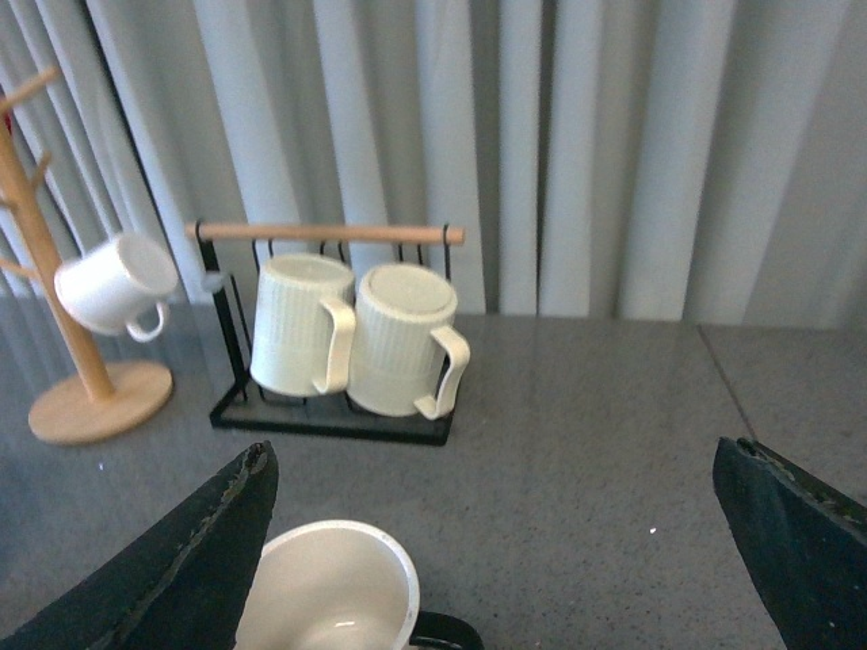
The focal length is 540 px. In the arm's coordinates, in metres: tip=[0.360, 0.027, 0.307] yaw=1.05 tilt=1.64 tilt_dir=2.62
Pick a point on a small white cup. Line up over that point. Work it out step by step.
Small white cup: pixel (305, 317)
Going straight down, the gripper lands: below the picture
Offset right in the picture ~ -0.115 m
Offset up in the picture ~ 0.297 m
Picture right, in the arm's axes = (cos(yaw), sin(yaw)) = (cos(1.05), sin(1.05)) = (0.498, 0.867)
Picture up, in the arm's axes = (-sin(yaw), cos(yaw)) = (-0.867, 0.498)
Move = offset right * picture right + offset up * picture up = -0.115 * (0.498, 0.867) + 0.297 * (-0.867, 0.498) = (-0.315, 0.048) m
Target = tip + move = (0.360, 0.027) + (-0.315, 0.048) = (0.045, 0.075) m
Length of the move = sqrt((-0.315)**2 + 0.048**2) = 0.319 m
Lined up before the move (within 0.02 m)? 0.319 >= 0.02, so no
